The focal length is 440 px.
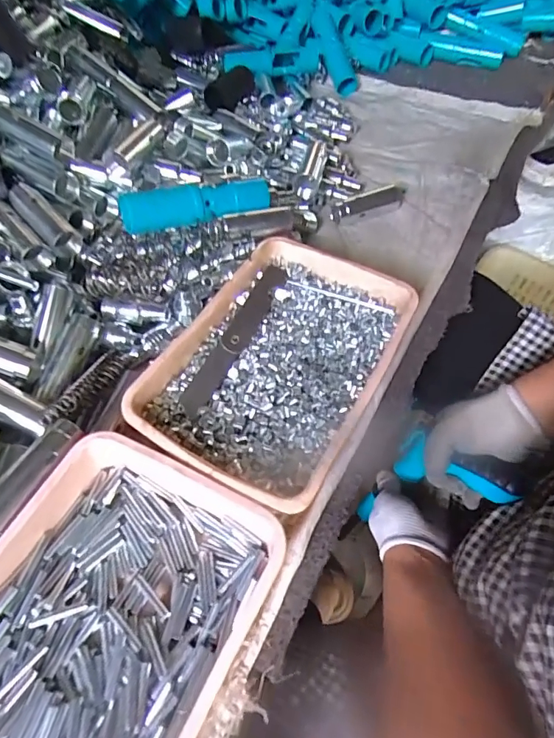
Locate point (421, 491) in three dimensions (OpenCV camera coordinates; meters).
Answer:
(0.180, 0.153, 0.549)

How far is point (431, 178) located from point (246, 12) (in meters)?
0.40

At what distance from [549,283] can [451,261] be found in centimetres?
56.9

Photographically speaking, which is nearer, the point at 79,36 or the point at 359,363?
the point at 359,363

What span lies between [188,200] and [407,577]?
1.204ft

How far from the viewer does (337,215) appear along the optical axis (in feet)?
1.44

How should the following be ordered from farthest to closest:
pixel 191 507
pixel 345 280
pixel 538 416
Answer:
pixel 538 416 → pixel 345 280 → pixel 191 507

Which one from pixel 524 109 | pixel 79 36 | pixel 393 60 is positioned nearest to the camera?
pixel 79 36

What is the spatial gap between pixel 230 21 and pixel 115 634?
2.443 feet

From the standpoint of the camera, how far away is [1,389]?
0.29 meters

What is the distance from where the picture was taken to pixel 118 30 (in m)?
0.50

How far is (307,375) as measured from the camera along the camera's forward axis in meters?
0.33

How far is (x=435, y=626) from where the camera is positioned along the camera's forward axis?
34.7cm

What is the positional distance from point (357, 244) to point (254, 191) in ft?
0.37

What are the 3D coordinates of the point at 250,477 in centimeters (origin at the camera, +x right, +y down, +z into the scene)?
(-1.7, 6.7, 27.2)

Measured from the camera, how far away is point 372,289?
352 millimetres

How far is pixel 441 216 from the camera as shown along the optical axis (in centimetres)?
45.0

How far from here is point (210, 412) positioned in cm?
30.1

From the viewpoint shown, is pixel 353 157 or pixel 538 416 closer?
pixel 538 416

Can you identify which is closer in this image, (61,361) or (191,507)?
(191,507)

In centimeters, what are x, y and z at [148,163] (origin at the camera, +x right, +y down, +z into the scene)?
(-11.6, -18.6, 39.8)

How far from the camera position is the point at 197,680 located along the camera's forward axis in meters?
0.22

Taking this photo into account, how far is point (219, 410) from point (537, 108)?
22.22 inches
